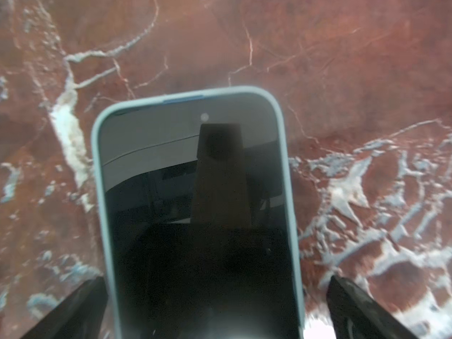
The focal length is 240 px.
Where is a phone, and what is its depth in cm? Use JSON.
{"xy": [196, 201], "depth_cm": 9.6}
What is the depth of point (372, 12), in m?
0.103
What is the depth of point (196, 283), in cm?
9.7
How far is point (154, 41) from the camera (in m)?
0.103
